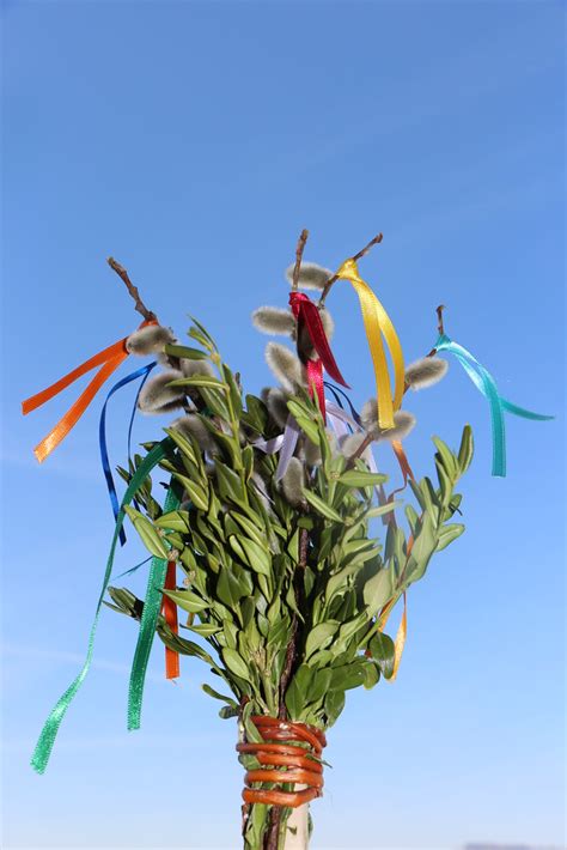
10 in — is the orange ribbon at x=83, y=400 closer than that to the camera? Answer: No.
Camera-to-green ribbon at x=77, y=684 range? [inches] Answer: 32.1
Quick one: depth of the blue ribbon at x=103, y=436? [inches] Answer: 34.0
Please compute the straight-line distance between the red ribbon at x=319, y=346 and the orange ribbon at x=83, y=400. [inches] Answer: 5.9
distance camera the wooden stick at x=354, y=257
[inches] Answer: 31.2
